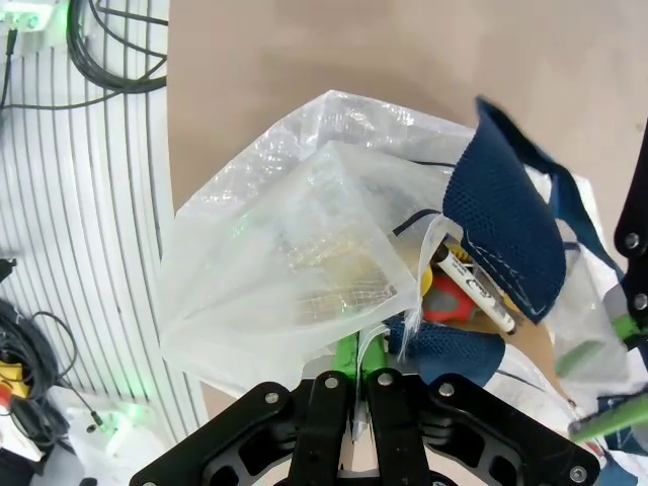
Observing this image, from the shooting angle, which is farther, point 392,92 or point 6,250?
point 6,250

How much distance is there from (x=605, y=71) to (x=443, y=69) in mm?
173

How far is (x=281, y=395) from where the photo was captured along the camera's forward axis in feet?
0.319

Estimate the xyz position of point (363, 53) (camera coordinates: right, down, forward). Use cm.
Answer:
(2.9, -14.4, 24.2)

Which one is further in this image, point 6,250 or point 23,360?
point 23,360

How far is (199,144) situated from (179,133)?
2.0cm

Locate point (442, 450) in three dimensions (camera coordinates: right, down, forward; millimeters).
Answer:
(36, 61, 97)

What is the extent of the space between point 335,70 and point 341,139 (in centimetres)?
5.2

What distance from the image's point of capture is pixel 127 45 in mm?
355

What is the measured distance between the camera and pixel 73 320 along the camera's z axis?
1.809 feet

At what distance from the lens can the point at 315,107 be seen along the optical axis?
25.8 cm

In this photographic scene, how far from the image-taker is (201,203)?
0.281m

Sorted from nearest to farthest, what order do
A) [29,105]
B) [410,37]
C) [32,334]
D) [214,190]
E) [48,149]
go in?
[410,37] < [214,190] < [29,105] < [48,149] < [32,334]

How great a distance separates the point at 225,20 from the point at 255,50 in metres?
0.034

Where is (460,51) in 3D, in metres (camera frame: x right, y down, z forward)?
(0.104, -0.152, 0.239)

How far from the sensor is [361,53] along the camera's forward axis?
24.2 centimetres

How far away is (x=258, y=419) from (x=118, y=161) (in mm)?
444

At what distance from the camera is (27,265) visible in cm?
50.4

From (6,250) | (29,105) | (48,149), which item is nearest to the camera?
(29,105)

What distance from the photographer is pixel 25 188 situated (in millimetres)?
439

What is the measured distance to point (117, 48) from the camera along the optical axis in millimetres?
355

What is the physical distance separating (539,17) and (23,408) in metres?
1.218
